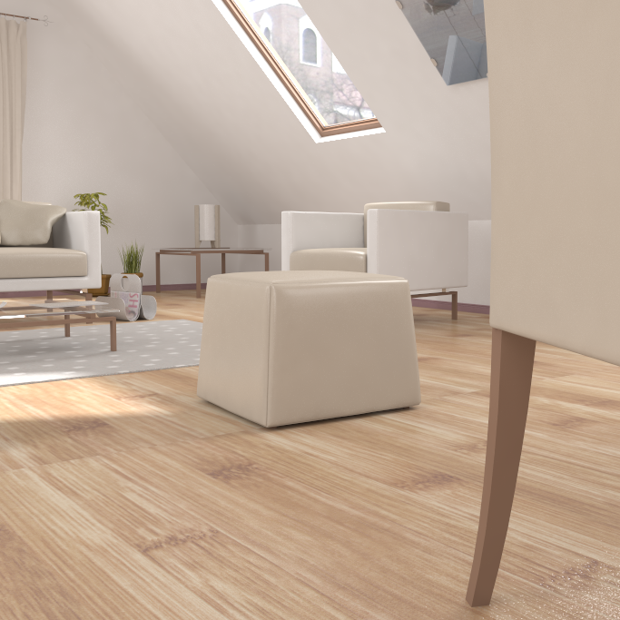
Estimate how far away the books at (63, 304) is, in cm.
358.8
